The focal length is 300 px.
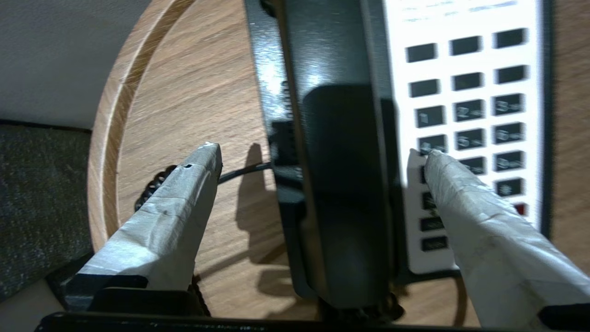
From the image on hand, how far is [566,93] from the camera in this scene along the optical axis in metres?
0.216

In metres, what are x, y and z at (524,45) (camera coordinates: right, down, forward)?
(0.111, -0.060, 0.144)

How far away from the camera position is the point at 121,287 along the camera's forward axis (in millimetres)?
70

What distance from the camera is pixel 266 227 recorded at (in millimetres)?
212

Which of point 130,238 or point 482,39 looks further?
point 482,39

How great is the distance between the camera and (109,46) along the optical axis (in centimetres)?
40.7

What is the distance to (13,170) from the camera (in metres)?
0.461

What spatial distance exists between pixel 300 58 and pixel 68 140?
68.0 centimetres

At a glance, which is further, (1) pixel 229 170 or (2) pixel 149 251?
(1) pixel 229 170

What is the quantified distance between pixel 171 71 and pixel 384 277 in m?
0.191

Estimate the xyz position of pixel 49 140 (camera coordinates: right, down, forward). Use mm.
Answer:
(-471, -56, 558)

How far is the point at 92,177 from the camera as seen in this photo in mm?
212

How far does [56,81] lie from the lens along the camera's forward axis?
0.431m

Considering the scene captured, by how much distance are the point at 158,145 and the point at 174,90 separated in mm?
41

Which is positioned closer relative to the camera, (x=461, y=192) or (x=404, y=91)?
(x=461, y=192)

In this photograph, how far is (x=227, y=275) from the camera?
220mm

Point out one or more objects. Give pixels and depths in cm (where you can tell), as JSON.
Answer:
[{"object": "handset", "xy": [341, 184]}, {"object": "keys", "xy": [465, 110], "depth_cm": 15.1}]

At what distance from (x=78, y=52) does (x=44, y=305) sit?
1.265 ft
